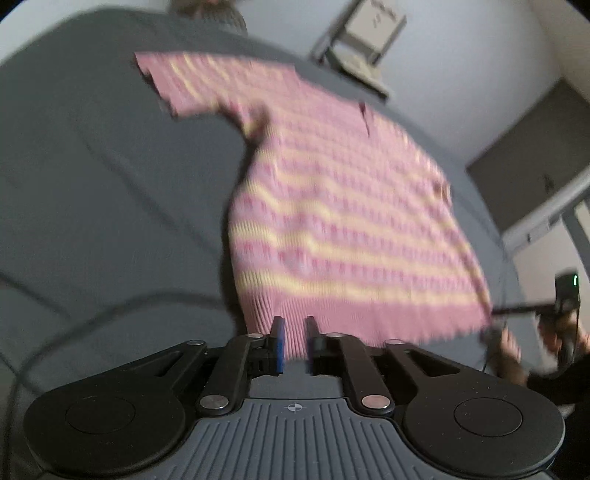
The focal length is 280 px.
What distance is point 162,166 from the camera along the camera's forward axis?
0.233m

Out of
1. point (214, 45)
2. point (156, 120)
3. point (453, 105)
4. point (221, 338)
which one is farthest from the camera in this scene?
point (453, 105)

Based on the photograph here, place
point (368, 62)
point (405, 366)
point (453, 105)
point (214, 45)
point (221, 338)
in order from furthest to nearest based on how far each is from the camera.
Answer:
point (453, 105) → point (368, 62) → point (214, 45) → point (221, 338) → point (405, 366)

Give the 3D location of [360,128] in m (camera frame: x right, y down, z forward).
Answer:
(0.126, -0.251, 0.487)

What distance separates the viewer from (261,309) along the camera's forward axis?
0.197 metres

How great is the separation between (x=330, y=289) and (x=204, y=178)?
0.159 metres

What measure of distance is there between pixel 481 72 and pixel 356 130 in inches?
87.74

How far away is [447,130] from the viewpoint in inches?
81.45

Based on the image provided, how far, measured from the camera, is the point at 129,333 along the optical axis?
0.155 metres

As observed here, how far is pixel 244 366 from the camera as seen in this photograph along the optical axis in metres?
0.080

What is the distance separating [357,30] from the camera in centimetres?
125.8

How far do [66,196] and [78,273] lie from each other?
7.4cm

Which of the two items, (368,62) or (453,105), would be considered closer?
(368,62)

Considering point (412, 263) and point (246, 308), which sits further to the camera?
point (412, 263)

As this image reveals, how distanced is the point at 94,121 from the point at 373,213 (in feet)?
1.165

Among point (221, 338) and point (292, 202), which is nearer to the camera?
point (221, 338)

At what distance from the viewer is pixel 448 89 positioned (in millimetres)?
1702

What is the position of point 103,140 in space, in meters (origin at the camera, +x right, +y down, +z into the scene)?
(-0.192, -0.117, 0.209)

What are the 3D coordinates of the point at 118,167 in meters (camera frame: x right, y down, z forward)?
(-0.163, -0.083, 0.207)

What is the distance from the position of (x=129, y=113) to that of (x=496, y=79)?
2.765 m

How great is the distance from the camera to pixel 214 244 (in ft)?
0.728

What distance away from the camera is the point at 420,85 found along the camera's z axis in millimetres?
1682

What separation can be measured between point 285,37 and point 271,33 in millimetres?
90
